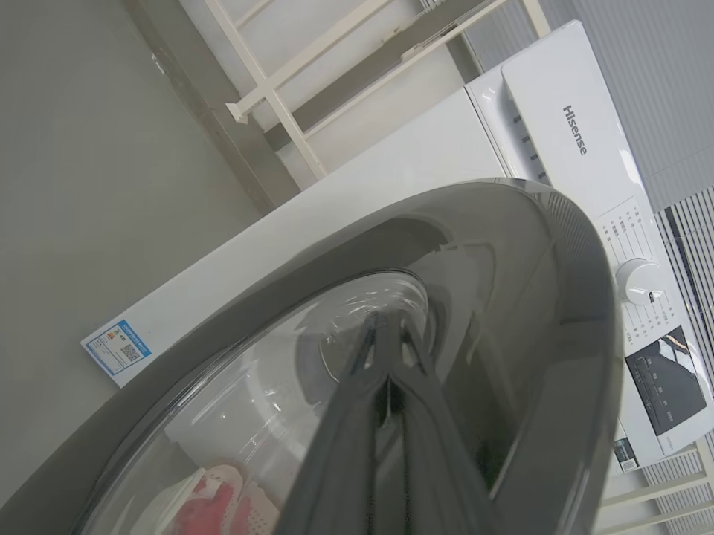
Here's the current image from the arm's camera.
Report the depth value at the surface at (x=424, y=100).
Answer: The camera is 46.3 inches from the surface at (x=424, y=100).
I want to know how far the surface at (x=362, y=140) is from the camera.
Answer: I'd estimate 48.7 inches.
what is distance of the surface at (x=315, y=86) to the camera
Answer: I'd estimate 47.8 inches.
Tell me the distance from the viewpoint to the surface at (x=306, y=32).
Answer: I'd estimate 44.3 inches.
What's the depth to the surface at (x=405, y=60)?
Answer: Its depth is about 44.8 inches.
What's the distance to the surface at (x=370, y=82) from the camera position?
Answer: The surface at (x=370, y=82) sits about 46.5 inches away.
